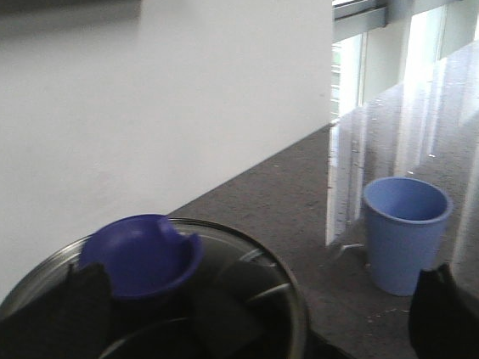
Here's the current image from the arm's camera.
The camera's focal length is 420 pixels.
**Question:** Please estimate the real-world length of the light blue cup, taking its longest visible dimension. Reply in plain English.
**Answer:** About 0.120 m.

